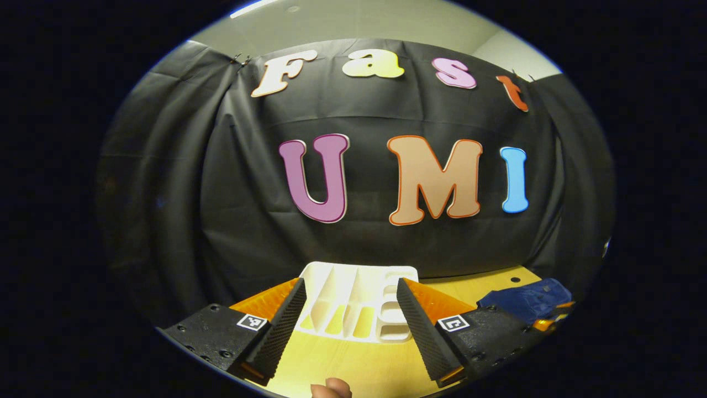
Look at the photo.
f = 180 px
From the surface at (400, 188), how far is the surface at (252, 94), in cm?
77.1 cm.

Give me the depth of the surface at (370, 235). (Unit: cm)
56.1 cm.

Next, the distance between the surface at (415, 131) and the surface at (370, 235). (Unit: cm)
40.6 cm.

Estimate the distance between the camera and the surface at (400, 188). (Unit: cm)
51.2 cm.

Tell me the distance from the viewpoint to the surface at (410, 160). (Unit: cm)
49.0 cm.

